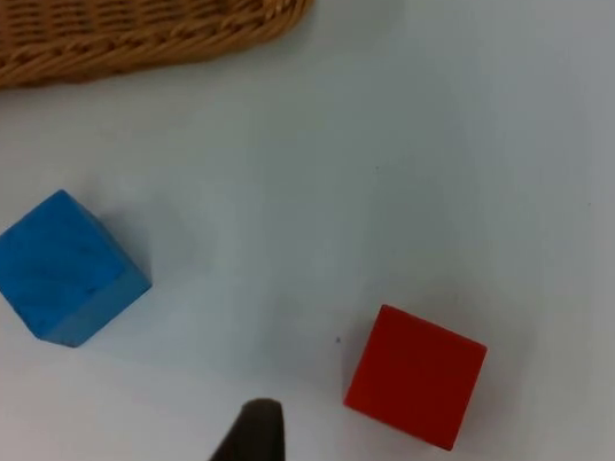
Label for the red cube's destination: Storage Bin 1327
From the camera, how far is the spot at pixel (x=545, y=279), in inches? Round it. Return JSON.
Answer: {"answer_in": 14}
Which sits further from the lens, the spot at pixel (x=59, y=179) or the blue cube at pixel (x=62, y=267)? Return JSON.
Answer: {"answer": "spot at pixel (x=59, y=179)"}
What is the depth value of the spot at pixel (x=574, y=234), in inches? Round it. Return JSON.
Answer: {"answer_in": 14}
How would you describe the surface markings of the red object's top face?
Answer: Plain, with no visible markings
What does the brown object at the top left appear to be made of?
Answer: It appears to be made of wicker or a similar woven material.
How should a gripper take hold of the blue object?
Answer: The gripper should align its jaws with two opposite faces and close gently.
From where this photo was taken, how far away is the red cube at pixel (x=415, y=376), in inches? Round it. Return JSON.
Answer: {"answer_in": 11}
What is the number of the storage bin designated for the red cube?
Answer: The designated storage bin is number 1327.
